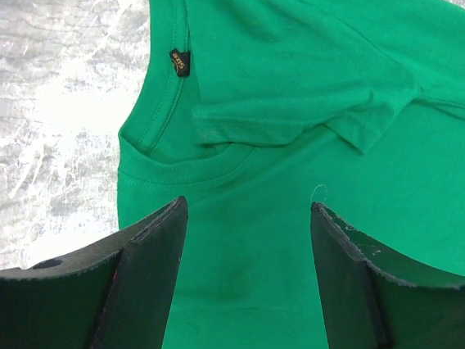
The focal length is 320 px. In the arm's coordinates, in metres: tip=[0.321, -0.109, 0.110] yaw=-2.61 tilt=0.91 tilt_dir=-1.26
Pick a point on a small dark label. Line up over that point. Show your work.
Small dark label: pixel (178, 57)
Spot straight below the gripper: (218, 193)
Error right in the image ≈ -0.031 m
Error up in the image ≈ 0.097 m
Image right, in the arm's axes = (cos(yaw), sin(yaw)) = (cos(-2.61), sin(-2.61)) = (-0.862, -0.507)
Image up, in the arm's axes = (-sin(yaw), cos(yaw)) = (0.507, -0.862)
Move = error right × image right + error up × image up = -0.031 × (-0.862, -0.507) + 0.097 × (0.507, -0.862) = (0.076, -0.068) m
New position = tip + move = (0.321, -0.109) + (0.076, -0.068) = (0.397, -0.177) m
Distance to move = √(0.076² + (-0.068)²) = 0.102 m
Lined up before the move (within 0.02 m)? 0.102 ≥ 0.02, so no
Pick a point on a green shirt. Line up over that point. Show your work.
Green shirt: pixel (349, 92)
Spot straight below the gripper: (218, 193)
Error right in the image ≈ 0.096 m
Error up in the image ≈ 0.078 m
Image right, in the arm's axes = (cos(yaw), sin(yaw)) = (cos(-2.61), sin(-2.61)) = (-0.862, -0.507)
Image up, in the arm's axes = (-sin(yaw), cos(yaw)) = (0.507, -0.862)
Move = error right × image right + error up × image up = 0.096 × (-0.862, -0.507) + 0.078 × (0.507, -0.862) = (-0.043, -0.116) m
New position = tip + move = (0.321, -0.109) + (-0.043, -0.116) = (0.278, -0.225) m
Distance to move = √((-0.043)² + (-0.116)²) = 0.124 m
Lined up before the move (within 0.02 m)? 0.124 ≥ 0.02, so no
